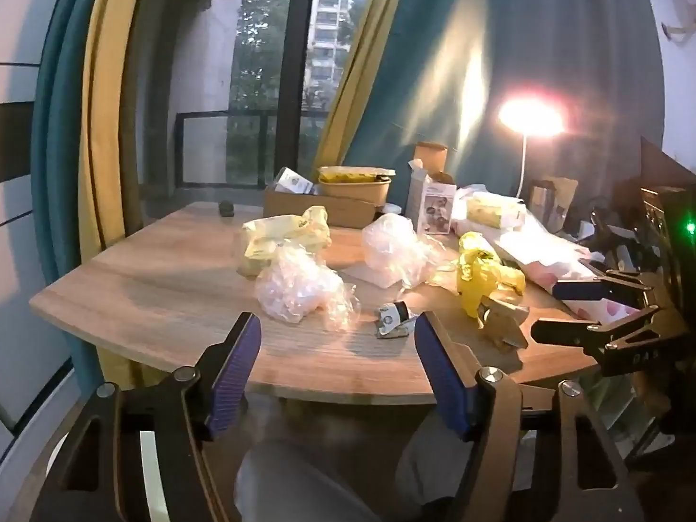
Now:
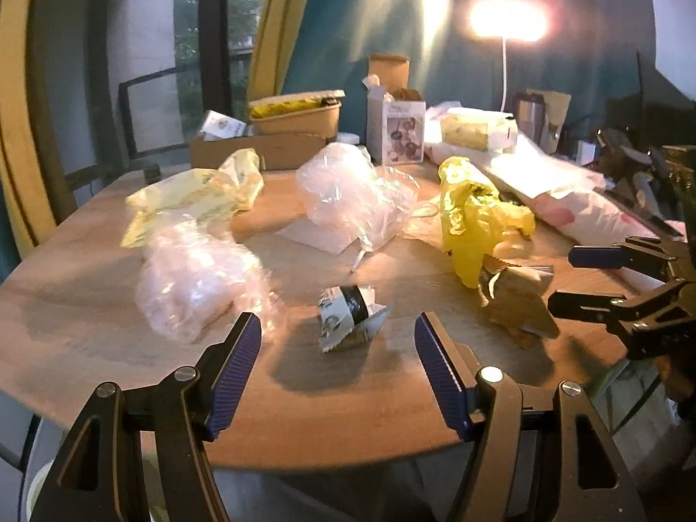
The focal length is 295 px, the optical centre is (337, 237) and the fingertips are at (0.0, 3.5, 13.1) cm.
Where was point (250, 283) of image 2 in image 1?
[339, 292]
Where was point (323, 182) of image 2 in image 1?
[381, 240]
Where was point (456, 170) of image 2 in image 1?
[471, 241]
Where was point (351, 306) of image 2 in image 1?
[400, 312]
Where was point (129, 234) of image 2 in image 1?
[248, 249]
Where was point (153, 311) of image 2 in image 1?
[269, 300]
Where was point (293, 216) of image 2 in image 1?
[351, 261]
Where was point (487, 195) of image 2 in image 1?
[489, 258]
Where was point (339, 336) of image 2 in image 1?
[391, 327]
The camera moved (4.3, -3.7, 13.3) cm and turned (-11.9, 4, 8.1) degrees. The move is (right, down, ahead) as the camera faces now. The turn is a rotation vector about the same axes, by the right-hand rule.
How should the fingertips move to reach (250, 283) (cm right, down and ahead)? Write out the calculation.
Same point in image 1: (339, 292)
Lens distortion: small
With the camera's turn undone = (339, 292) rotated by (11.9, -4, -8.1) degrees = (322, 231)
Shift in x = 322 - 250 = 72 px
Pixels from centre = 322 - 337 = -15 px
Depth = (focal length * move right - pixels from centre * move ahead) / shift = (295 * 4.3 - (-15) * 13.3) / 72 = (1268.5 - (-199.5)) / 72 = 1468 / 72 = 20.4 cm
Right of the camera ~ -6.3 cm
Down from the camera ~ 3.3 cm
From the fingertips = (right, down, depth) - fingertips = (-6.3, 3.3, 20.4) - (0.0, 3.5, 13.1) = (-6.3, -0.2, 7.3) cm
Between the fingers? no
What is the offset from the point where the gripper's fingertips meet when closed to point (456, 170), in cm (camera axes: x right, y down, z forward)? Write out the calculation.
Same point in image 1: (471, 241)
Lens distortion: too large to triangulate
Depth by eye ~ 26.5 cm
Right of the camera ~ 11.5 cm
Down from the camera ~ -6.5 cm
From the fingertips = (right, down, depth) - fingertips = (11.5, -6.5, 26.5) - (0.0, 3.5, 13.1) = (11.5, -10.0, 13.4) cm
Between the fingers? no
